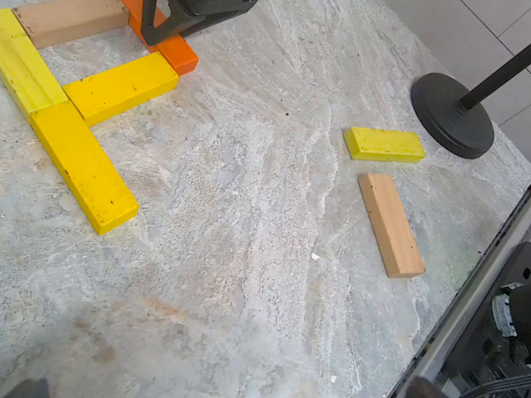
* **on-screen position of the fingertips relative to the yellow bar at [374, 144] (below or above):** Below
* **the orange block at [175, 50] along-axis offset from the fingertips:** 27 centimetres
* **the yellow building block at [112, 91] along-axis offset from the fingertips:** 22 centimetres
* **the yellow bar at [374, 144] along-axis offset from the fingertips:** 28 centimetres
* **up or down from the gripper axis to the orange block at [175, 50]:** Up
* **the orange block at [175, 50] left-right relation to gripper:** Left
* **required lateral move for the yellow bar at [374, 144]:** Right
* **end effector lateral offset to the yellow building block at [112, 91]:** 8 centimetres left
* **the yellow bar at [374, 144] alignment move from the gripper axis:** 15 centimetres right, 5 centimetres down
